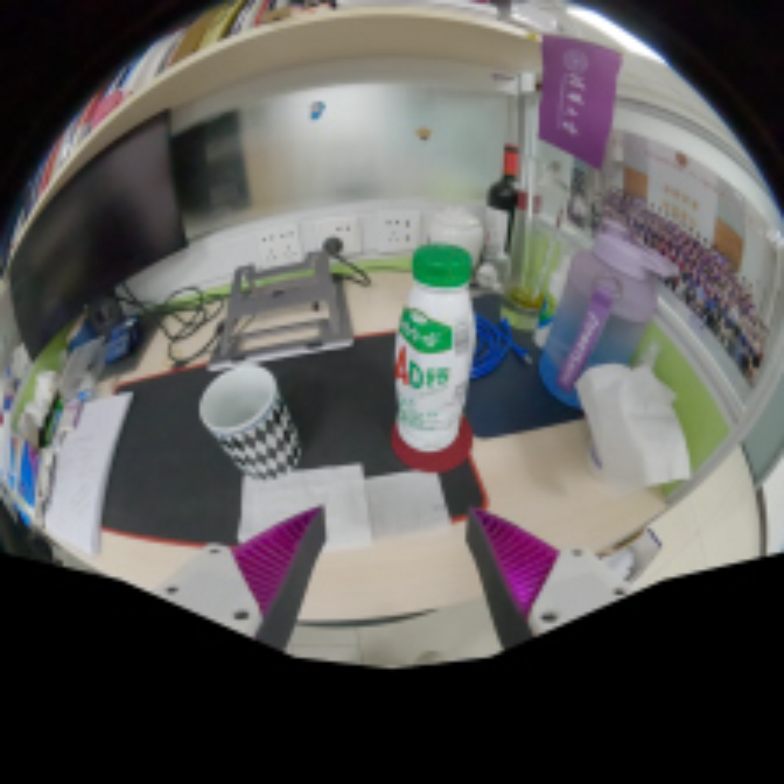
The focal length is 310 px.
Q1. How far should the jaws open to grab the bottle @ column 435, row 337, in metres?
A1. about 0.058 meters

Q2. From this vantage point, how far off is the bottle @ column 435, row 337, in metres?
A2. about 0.208 meters

